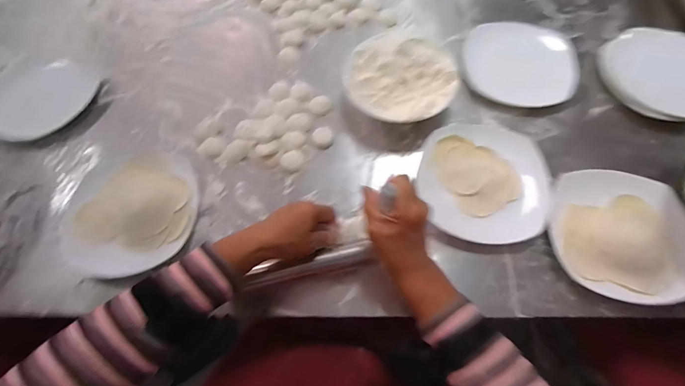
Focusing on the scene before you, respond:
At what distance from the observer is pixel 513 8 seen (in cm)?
66.0

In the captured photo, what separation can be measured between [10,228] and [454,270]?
0.647m

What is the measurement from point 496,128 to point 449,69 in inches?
4.71

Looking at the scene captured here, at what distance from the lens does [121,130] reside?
59.5 centimetres

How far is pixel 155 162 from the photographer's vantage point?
1.794 ft

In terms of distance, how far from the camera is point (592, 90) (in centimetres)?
56.3

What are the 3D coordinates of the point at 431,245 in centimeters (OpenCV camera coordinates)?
(12.3, 7.2, 46.3)

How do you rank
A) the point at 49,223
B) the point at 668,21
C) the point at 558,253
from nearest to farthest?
the point at 558,253
the point at 49,223
the point at 668,21

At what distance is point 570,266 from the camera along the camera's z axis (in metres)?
0.437

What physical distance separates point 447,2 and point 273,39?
1.152 ft

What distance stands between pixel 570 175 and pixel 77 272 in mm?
704

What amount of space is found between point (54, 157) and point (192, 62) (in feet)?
0.901

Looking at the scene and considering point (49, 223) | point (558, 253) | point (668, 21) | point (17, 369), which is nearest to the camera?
point (17, 369)

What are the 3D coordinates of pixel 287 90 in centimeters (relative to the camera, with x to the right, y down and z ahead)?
(-9.3, -17.7, 59.1)

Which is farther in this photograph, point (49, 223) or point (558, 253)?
point (49, 223)

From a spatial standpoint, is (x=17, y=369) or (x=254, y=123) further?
(x=254, y=123)

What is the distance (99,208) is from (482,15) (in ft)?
2.451

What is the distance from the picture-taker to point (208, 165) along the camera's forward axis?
541 millimetres

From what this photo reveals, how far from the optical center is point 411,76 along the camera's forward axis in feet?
1.784

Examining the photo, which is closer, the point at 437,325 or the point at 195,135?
the point at 437,325

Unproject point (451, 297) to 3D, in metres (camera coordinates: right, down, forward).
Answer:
(0.122, 0.116, 0.374)

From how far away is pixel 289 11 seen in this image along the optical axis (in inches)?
26.27

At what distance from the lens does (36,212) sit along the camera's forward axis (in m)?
0.544
